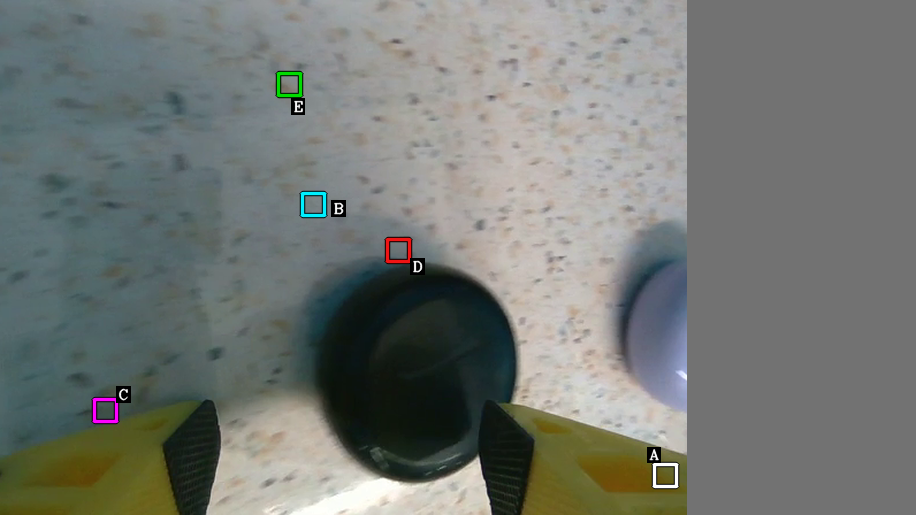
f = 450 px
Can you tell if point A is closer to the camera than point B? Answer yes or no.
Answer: Yes.
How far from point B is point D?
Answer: 1.0 inches.
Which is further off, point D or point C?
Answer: Point D.
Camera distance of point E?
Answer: 3.8 inches.
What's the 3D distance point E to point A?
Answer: 3.8 inches.
